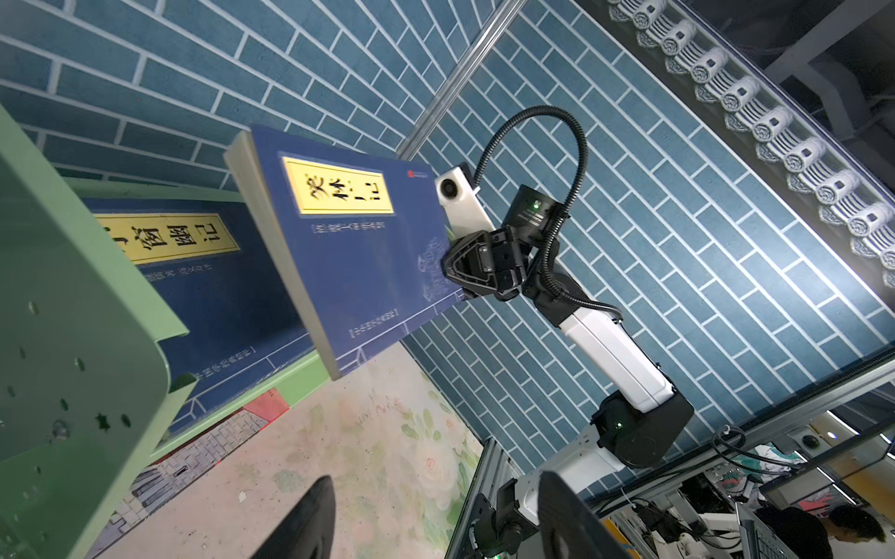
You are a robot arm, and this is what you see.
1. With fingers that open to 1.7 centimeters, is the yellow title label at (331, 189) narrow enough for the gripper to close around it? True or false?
False.
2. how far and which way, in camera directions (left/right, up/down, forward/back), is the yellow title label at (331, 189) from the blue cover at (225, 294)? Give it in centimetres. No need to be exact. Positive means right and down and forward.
[7, -6, -1]
